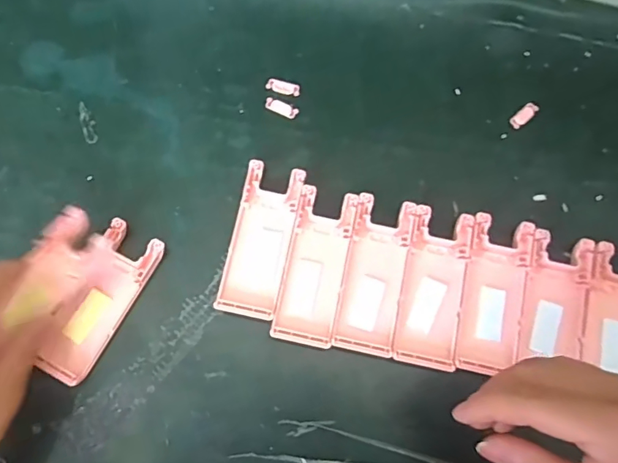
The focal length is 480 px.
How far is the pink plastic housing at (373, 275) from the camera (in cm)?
31.6
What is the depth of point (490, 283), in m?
0.310
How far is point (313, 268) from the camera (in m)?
0.315
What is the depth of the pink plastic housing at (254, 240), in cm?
32.2
